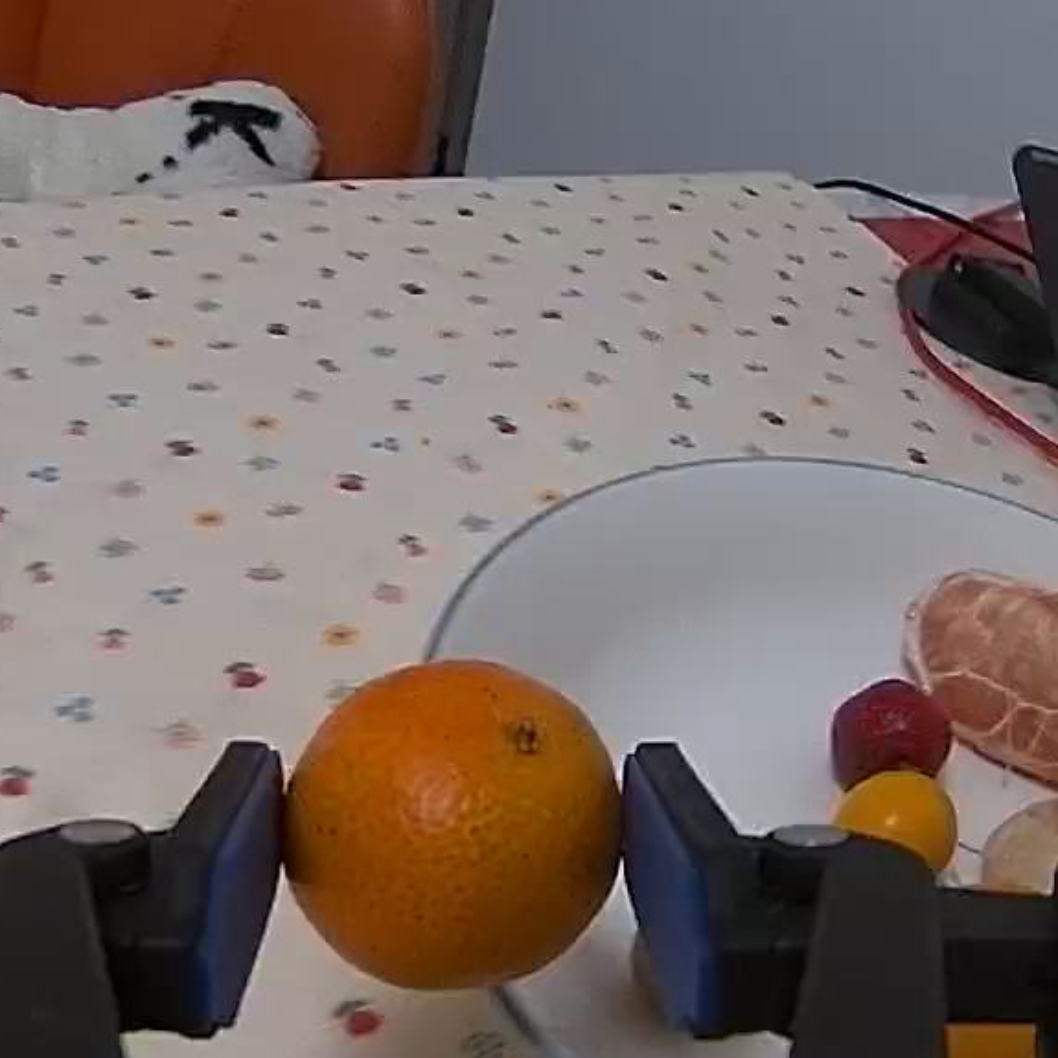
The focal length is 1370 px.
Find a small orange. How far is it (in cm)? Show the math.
Location: (457, 793)
Endpoints: (451, 661), (451, 987)
Size in pixels = 987 - 661 = 326 px
Physical size ≈ 3.6 cm
Distance from the camera = focal length × physical size / size in pixels = 1370 × 3.6 / 326 = 15.1 cm
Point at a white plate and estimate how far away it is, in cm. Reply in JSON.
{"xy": [713, 602], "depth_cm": 28.6}
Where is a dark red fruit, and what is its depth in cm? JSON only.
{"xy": [887, 727], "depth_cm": 25.2}
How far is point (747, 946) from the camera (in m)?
0.10
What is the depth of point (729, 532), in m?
0.29
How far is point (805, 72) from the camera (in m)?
1.26
